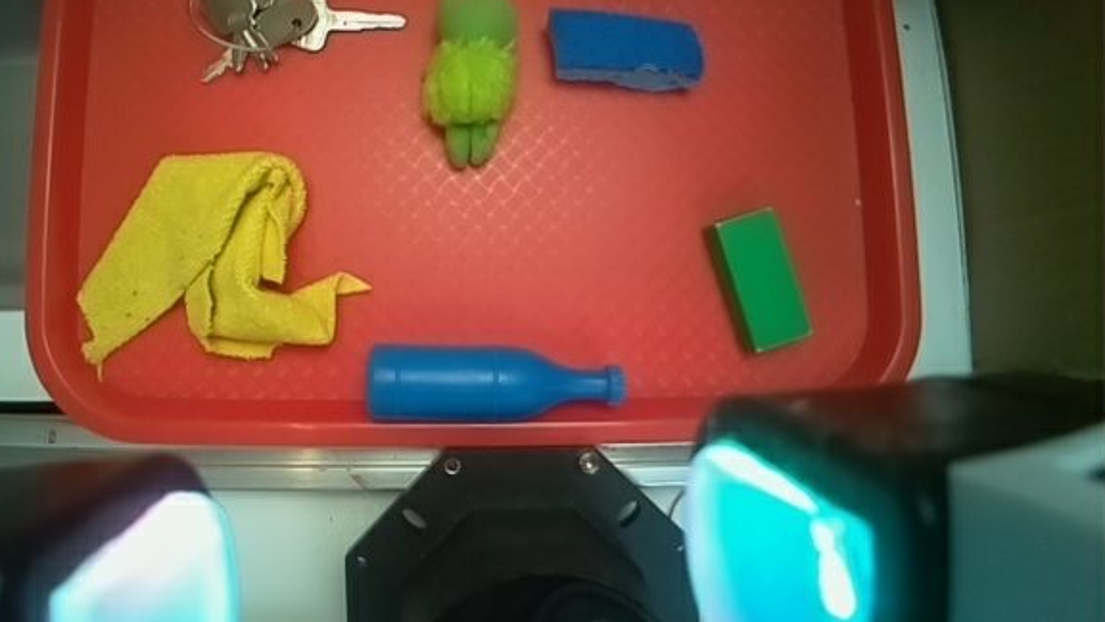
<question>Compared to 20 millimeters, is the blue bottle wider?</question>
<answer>yes</answer>
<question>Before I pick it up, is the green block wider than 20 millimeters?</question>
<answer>yes</answer>
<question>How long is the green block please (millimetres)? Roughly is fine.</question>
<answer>Somewhere around 62 millimeters.</answer>
